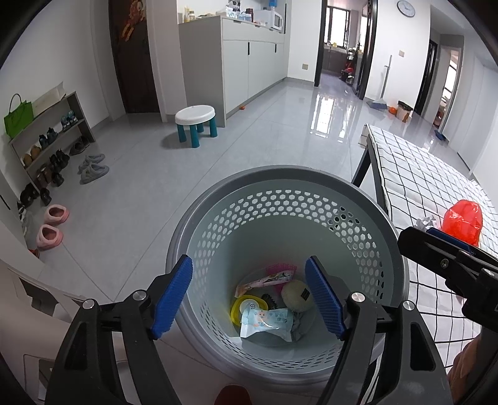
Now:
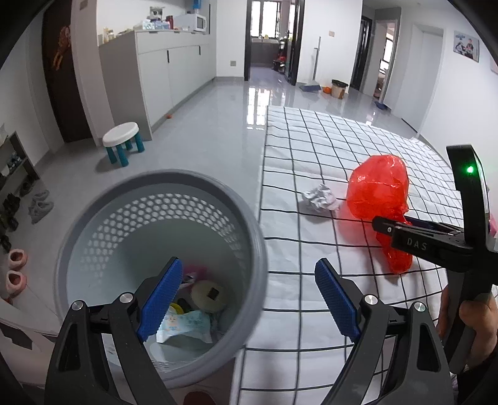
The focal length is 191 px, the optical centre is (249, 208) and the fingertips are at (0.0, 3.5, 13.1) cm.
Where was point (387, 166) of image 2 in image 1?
[473, 211]
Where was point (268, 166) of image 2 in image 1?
[388, 187]
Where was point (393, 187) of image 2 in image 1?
[475, 228]
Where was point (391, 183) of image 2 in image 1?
[474, 225]
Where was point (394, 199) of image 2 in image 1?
[474, 237]
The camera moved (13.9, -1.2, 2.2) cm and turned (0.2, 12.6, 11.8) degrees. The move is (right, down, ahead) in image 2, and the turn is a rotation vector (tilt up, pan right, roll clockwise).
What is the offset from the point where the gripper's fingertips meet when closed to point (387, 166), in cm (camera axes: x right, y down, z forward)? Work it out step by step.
Match in image 1: (473, 211)
Lens distortion: too large to triangulate
Depth by eye ≈ 19.0 cm
Right of the camera ≈ 17.3 cm
Down from the camera ≈ -5.2 cm
From the fingertips = (right, down, depth) − fingertips = (17.3, -5.2, 19.0) − (0.0, 3.5, 13.1) = (17.3, -8.7, 5.9) cm
Between the fingers? no
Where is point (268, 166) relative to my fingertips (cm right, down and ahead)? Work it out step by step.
Match in image 1: (388, 187)
Lens distortion: too large to triangulate
Depth by eye ≈ 29.4 cm
Right of the camera = (x − centre x) × depth / focal length = (268 − 249) × 29.4 / 191 = 2.9 cm
Down from the camera = (y − centre y) × depth / focal length = (166 − 208) × 29.4 / 191 = -6.5 cm
From the fingertips = (right, down, depth) − fingertips = (2.9, -6.5, 29.4) − (0.0, 3.5, 13.1) = (2.9, -10.0, 16.3) cm
Between the fingers? no
